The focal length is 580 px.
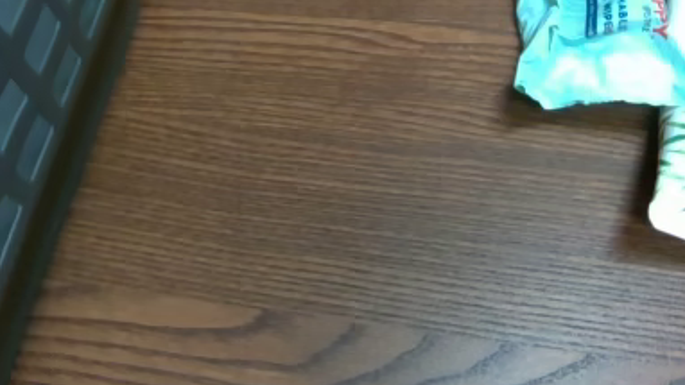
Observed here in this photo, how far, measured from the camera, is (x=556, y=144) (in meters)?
0.267

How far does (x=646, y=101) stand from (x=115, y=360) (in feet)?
0.830

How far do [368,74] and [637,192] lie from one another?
0.454 feet

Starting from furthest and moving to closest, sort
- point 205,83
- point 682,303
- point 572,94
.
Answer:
point 205,83 → point 572,94 → point 682,303

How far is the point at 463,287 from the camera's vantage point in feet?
0.797

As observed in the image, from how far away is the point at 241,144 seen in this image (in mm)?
288

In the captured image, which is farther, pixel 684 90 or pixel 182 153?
pixel 182 153

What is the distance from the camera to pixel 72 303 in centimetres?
26.1

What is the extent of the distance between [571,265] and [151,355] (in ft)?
0.596

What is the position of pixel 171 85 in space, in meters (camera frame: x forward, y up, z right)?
(0.309, 0.056, -0.089)

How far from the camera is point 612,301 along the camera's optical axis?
233 mm

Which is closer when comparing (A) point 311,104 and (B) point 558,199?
(B) point 558,199

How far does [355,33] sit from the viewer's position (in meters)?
0.310

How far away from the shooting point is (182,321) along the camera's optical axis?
0.252m

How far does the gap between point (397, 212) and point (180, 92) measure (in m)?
0.132

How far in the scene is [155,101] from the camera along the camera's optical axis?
30.6cm

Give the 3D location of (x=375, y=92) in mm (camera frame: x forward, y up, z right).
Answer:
(292, 50, 17)

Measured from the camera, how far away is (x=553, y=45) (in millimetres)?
257

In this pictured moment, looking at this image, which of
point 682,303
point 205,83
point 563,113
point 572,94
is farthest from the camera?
point 205,83

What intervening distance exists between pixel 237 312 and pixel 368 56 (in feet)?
0.474

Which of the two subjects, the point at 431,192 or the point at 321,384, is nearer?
the point at 321,384

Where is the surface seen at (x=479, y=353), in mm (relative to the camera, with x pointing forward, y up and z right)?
(230, -65, 55)

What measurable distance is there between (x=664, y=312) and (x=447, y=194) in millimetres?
101
